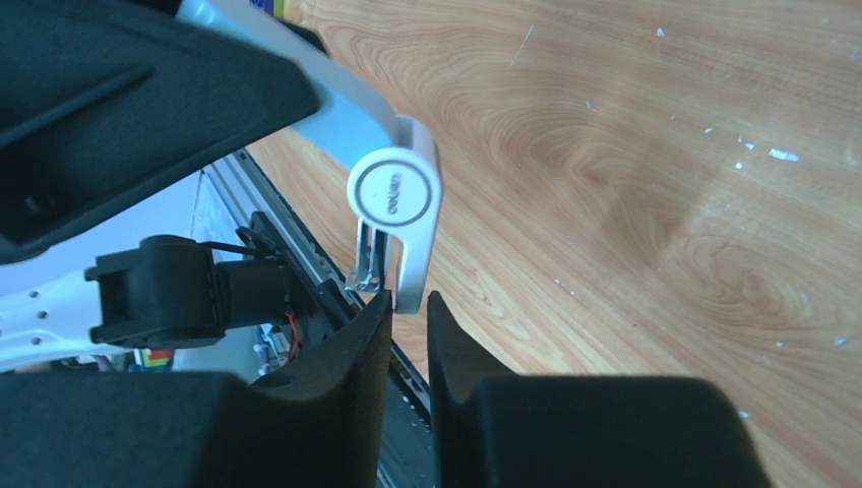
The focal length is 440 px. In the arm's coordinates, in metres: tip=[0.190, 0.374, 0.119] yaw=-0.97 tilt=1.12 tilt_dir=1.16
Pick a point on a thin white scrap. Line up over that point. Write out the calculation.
Thin white scrap: at (782, 155)
Going straight down, the gripper lands at: (568, 281)
Offset right in the image: about 0.085 m
Offset up in the image: about 0.051 m
Image right, in the arm's axes = (cos(yaw), sin(yaw)) = (cos(-0.97), sin(-0.97)) = (0.565, -0.825)
Image up, in the arm's axes = (-sin(yaw), cos(yaw)) = (0.825, 0.565)
Move = offset right * image right + offset up * image up = 0.085 * (0.565, -0.825) + 0.051 * (0.825, 0.565) = (0.090, -0.041) m
Target = tip + move = (0.190, 0.374) + (0.090, -0.041) = (0.280, 0.333) m
Length of the move = sqrt(0.090^2 + (-0.041)^2) = 0.099 m
Lined up before moving (within 0.02 m)? 0.099 >= 0.02, so no
